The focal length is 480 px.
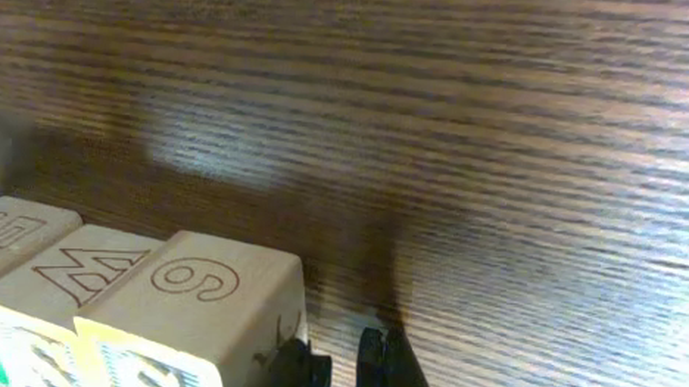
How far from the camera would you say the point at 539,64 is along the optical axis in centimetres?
6.7

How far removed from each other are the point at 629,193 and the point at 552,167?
11 mm

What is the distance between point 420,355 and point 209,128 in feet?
0.201

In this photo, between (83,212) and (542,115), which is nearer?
(542,115)

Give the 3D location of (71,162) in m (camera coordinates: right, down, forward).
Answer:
(-0.065, -0.007, 0.109)

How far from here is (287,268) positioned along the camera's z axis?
0.304ft

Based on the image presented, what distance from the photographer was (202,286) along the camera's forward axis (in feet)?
0.285

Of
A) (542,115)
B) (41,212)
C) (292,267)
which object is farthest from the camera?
(41,212)

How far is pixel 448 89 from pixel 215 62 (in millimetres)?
41

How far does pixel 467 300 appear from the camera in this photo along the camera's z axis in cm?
8.7

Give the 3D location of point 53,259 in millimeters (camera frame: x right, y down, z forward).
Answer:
(-63, 14, 100)

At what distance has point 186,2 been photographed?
8.0 centimetres

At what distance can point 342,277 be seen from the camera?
0.095 metres

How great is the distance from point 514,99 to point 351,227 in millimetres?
36

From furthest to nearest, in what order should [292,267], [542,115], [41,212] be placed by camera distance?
[41,212]
[292,267]
[542,115]

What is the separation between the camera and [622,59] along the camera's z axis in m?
0.063

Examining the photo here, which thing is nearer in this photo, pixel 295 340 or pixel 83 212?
pixel 295 340

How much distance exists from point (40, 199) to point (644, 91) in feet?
0.430

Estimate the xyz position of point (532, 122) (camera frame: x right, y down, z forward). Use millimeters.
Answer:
(27, -10, 70)

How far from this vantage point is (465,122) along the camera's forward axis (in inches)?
2.90

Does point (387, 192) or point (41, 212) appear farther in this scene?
point (41, 212)

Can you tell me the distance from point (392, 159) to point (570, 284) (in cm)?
3.5

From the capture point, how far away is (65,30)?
0.092 m
